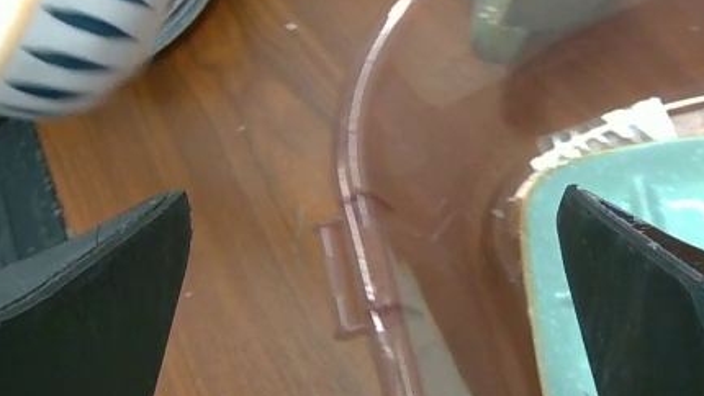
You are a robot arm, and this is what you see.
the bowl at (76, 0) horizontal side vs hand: left
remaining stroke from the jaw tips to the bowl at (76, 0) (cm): 8.3
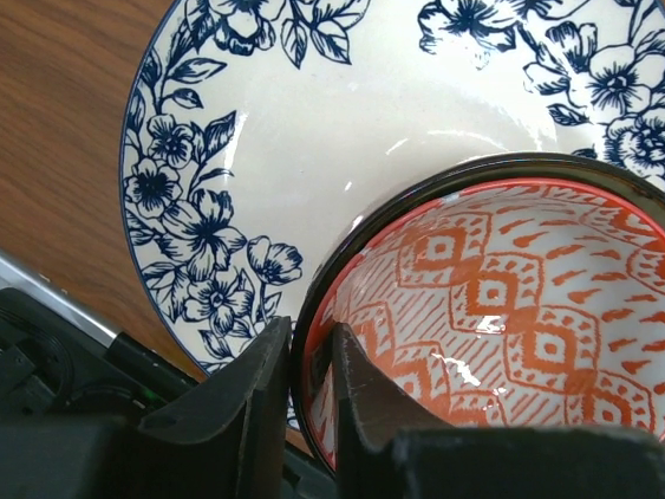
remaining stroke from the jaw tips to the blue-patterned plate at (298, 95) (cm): 8.4
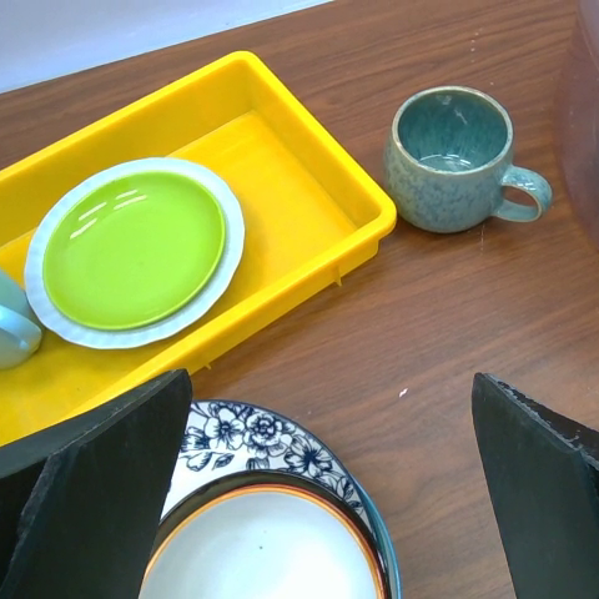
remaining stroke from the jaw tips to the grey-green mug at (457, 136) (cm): 31.9
